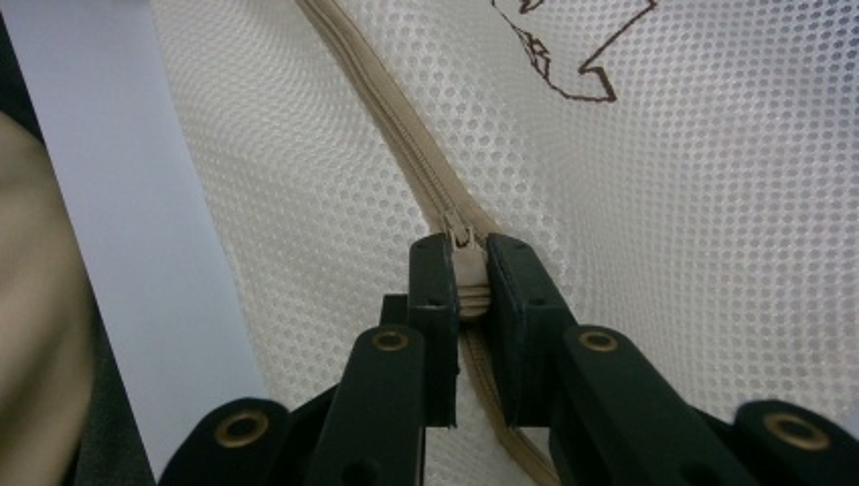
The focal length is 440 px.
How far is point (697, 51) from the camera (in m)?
0.157
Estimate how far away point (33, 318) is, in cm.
19.4
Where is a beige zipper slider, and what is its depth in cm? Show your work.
Pixel: (469, 254)
Endpoints: (462, 219), (478, 317)
Size in the image = √((478 - 462)² + (317 - 219)²) = 99 px
Actual size ≈ 2.2 cm
Distance = focal length · actual size / size in the image = 440 · 2.2 / 99 = 9.8 cm
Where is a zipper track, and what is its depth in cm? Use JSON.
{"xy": [442, 197], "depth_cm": 10.1}
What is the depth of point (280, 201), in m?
0.120
